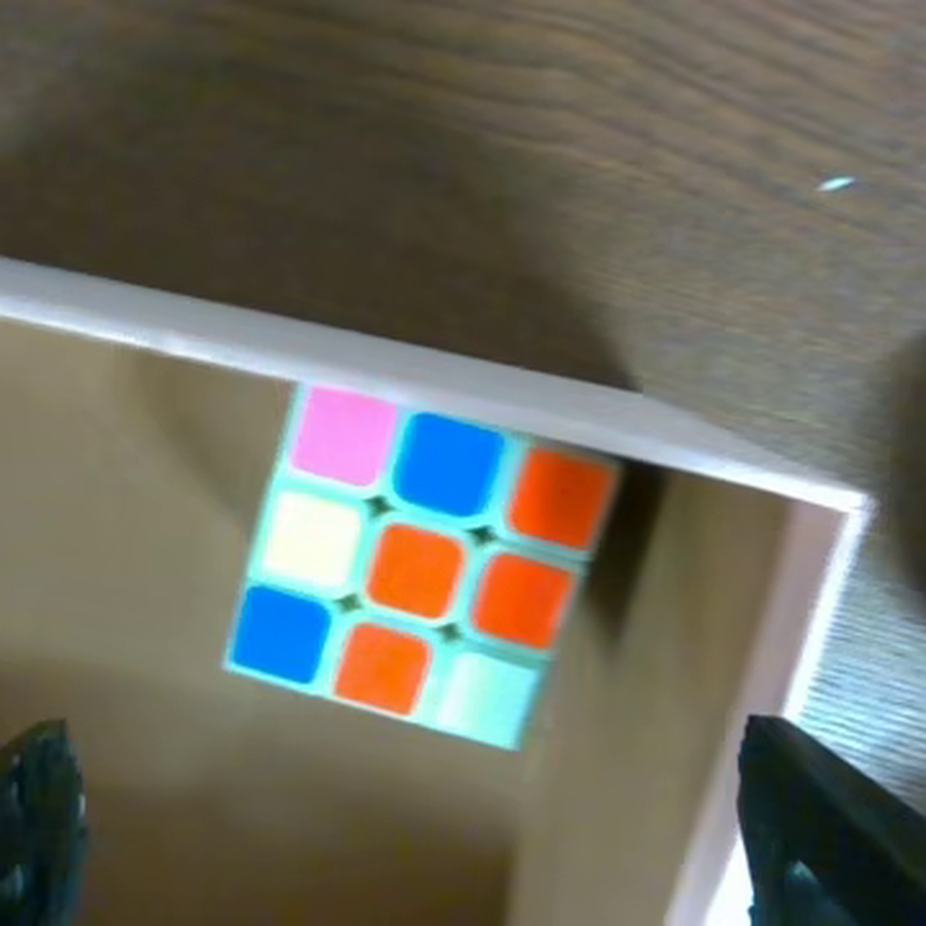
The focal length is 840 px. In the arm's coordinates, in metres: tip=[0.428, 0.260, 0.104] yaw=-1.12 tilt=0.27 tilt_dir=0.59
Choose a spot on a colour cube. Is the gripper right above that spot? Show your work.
Colour cube: at (433, 515)
Going straight down, the gripper lands at: (400, 609)
Offset right in the image ≈ 0.006 m
Offset up in the image ≈ 0.017 m
Image right, in the arm's axes = (cos(yaw), sin(yaw)) = (cos(-1.12), sin(-1.12)) = (0.436, -0.900)
Image up, in the arm's axes = (-sin(yaw), cos(yaw)) = (0.900, 0.436)
Move = offset right × image right + offset up × image up = 0.006 × (0.436, -0.900) + 0.017 × (0.900, 0.436) = (0.018, 0.002) m
New position = tip + move = (0.428, 0.260) + (0.018, 0.002) = (0.446, 0.262) m
Distance to move = √(0.018² + 0.002²) = 0.018 m
Lined up (within 0.02 m)? 0.018 < 0.02, so yes
